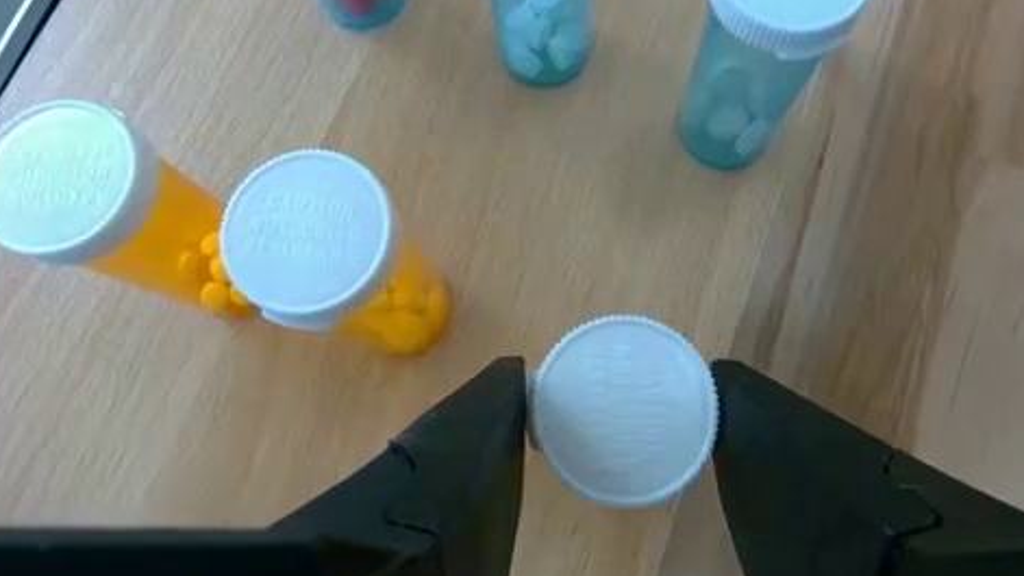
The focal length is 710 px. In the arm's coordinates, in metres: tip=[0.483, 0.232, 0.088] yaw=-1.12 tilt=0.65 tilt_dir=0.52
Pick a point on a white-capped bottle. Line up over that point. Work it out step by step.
White-capped bottle: at (620, 409)
Spot straight below the gripper: (630, 393)
Offset right in the image ≈ -0.002 m
Offset up in the image ≈ -0.004 m
Image right, in the arm's axes = (cos(yaw), sin(yaw)) = (cos(-1.12), sin(-1.12)) = (0.436, -0.900)
Image up, in the arm's axes = (-sin(yaw), cos(yaw)) = (0.900, 0.436)
Move = offset right × image right + offset up × image up = -0.002 × (0.436, -0.900) + (-0.004) × (0.900, 0.436) = (-0.004, 0.000) m
New position = tip + move = (0.483, 0.232) + (-0.004, 0.000) = (0.479, 0.232) m
Length of the move = √((-0.004)² + 0.000²) = 0.004 m
Lined up already (within 0.02 m)? 0.004 < 0.02, so yes
